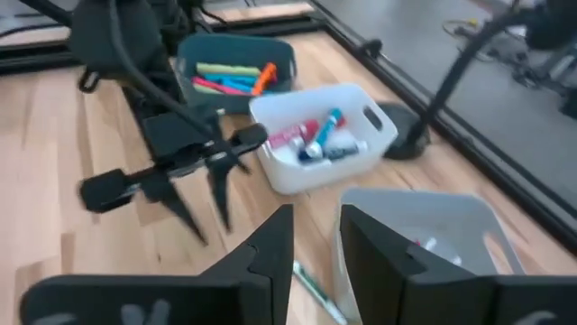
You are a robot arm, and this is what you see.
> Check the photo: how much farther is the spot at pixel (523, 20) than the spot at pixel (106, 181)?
Approximately 11.0cm
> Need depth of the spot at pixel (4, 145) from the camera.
Approximately 43.1cm
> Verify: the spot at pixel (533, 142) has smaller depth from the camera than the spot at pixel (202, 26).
No
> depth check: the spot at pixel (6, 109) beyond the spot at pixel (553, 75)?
No
